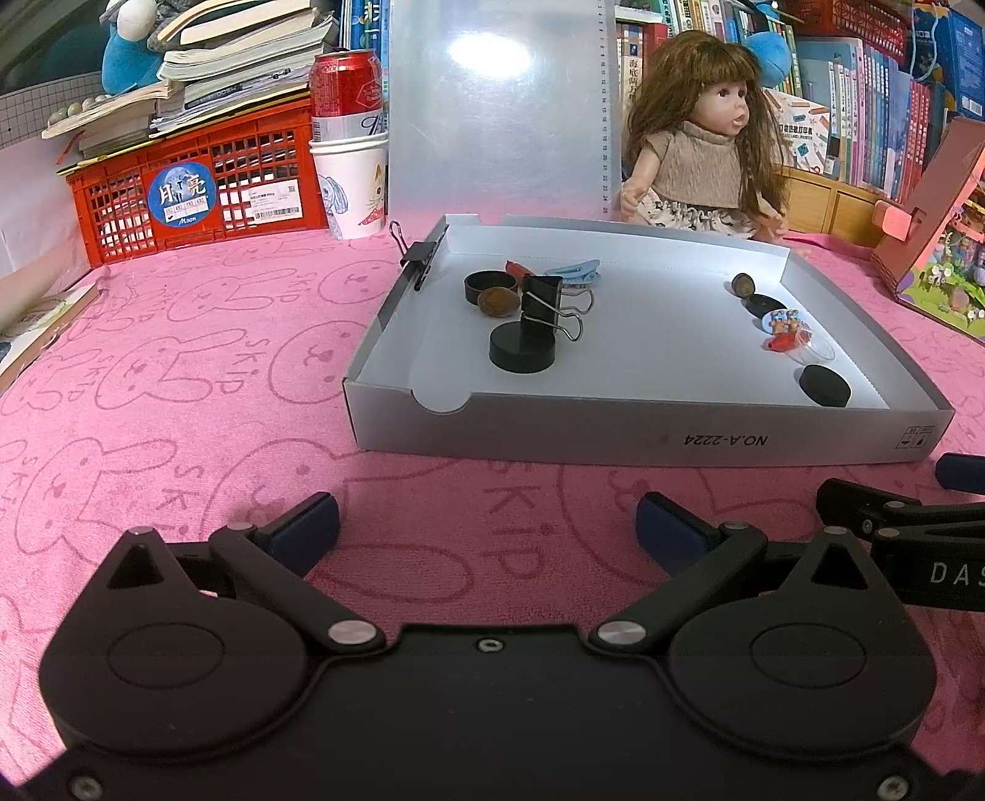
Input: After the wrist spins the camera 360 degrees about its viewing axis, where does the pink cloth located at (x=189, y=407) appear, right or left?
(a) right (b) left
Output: b
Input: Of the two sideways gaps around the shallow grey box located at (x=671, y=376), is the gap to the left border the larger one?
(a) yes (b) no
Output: a
